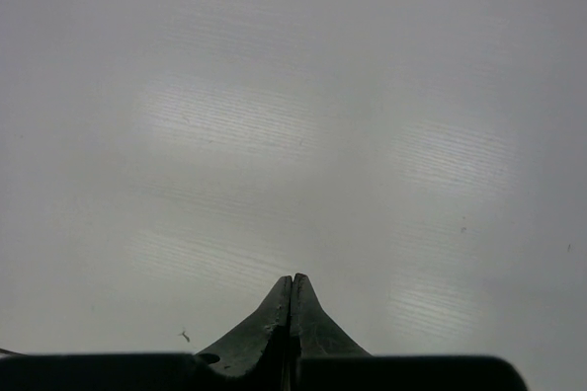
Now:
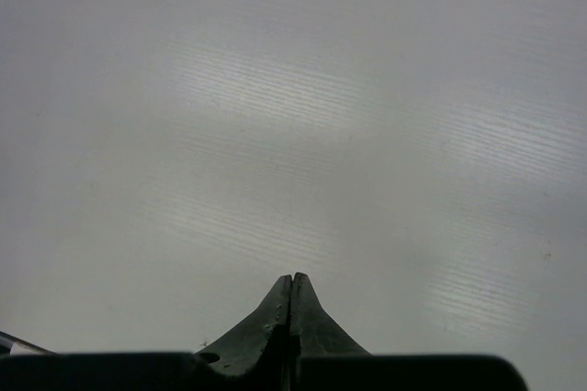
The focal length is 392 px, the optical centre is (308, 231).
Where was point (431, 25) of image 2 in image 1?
[358, 53]
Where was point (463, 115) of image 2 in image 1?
[388, 121]
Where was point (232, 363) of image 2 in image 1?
on the gripper
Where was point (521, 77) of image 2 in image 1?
[429, 91]
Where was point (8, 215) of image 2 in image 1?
out of view
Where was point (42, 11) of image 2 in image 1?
[28, 46]
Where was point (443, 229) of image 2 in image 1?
[380, 214]
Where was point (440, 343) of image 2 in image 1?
[386, 311]
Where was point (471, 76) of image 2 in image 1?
[392, 91]
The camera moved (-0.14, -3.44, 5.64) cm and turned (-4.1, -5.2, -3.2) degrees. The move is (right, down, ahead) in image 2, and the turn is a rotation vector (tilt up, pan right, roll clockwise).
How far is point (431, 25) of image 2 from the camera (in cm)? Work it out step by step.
Match in image 1: (358, 53)
Lens distortion: small
With the camera's turn undone = (358, 53) rotated by (4.1, 5.2, 3.2) degrees = (408, 19)
Shift in x = 408 − 431 = -23 px
Pixels from centre = 408 − 308 = 100 px
Depth = (focal length × move right − pixels from centre × move ahead) / shift = (392 × (-0.14) − 100 × 5.64) / (-23) = (-54.88 − 564) / (-23) = -618.88 / (-23) = 26.9 cm
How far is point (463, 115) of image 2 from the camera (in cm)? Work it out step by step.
Match in image 1: (388, 121)
Lens distortion: small
With the camera's turn undone = (388, 121) rotated by (4.1, 5.2, 3.2) degrees = (435, 93)
Shift in x = 435 − 463 = -28 px
Pixels from centre = 435 − 308 = 127 px
Depth = (focal length × move right − pixels from centre × move ahead) / shift = (392 × (-0.14) − 127 × 5.64) / (-28) = (-54.88 − 716.28) / (-28) = -771.16 / (-28) = 27.5 cm
